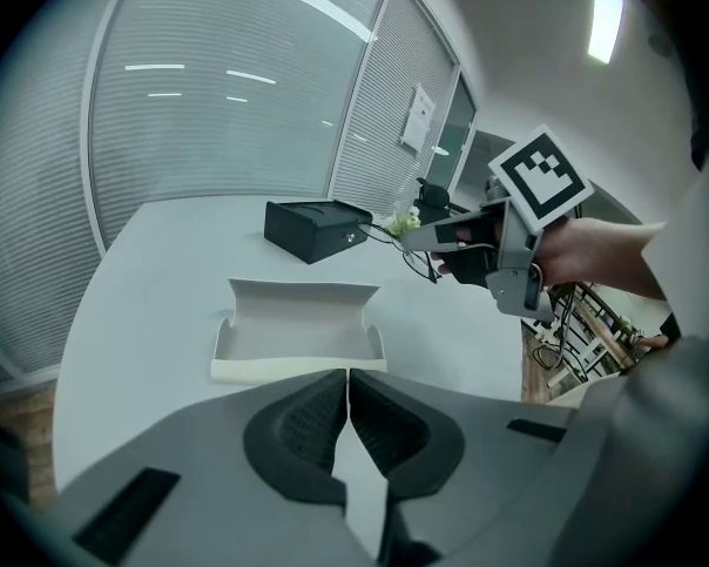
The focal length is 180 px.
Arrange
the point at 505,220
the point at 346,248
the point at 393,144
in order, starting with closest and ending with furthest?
the point at 505,220
the point at 346,248
the point at 393,144

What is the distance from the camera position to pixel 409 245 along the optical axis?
0.207m

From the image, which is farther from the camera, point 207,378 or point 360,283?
point 360,283

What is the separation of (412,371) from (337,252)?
29.2cm

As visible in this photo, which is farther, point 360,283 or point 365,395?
point 360,283

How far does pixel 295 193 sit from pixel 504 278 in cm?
98.3

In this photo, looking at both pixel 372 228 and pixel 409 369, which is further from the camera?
pixel 372 228

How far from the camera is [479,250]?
6.13 inches

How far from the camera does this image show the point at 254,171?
65.7 cm

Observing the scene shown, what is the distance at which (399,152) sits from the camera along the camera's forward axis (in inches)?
49.48

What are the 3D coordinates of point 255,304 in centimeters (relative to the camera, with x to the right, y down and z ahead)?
(-11.7, 2.5, 19.3)

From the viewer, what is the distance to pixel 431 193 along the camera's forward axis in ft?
3.504

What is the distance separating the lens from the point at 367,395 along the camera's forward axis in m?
0.083

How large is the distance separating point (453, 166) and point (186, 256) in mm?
3245

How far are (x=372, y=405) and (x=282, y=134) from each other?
99.3cm

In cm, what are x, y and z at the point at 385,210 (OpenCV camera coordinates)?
(28.8, -67.1, 156.0)

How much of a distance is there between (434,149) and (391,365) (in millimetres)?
2259

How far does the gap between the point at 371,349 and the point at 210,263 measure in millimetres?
287

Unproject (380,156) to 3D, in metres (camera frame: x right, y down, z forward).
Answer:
(0.200, -0.939, 1.150)

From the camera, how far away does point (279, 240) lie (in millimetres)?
344

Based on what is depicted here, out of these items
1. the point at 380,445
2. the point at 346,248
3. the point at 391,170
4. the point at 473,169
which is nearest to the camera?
the point at 380,445

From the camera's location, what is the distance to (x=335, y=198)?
1.077 m

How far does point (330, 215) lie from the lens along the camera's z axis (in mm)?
390
